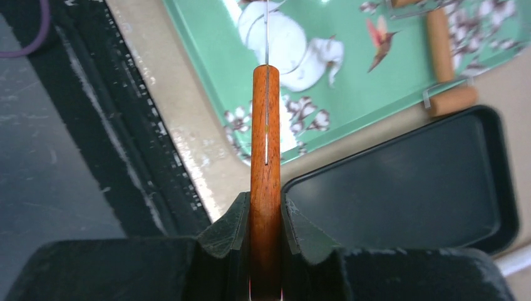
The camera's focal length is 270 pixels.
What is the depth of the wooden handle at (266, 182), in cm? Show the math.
Real size ≈ 1.3 cm
Edges: (251, 182), (280, 182)
Size in pixels = 280 − 251 = 29 px
Distance from the camera = focal length × real size ÷ size in pixels = 270 × 1.3 ÷ 29 = 12.1 cm
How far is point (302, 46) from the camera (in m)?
0.349
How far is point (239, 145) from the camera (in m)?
0.374
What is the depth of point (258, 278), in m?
0.109
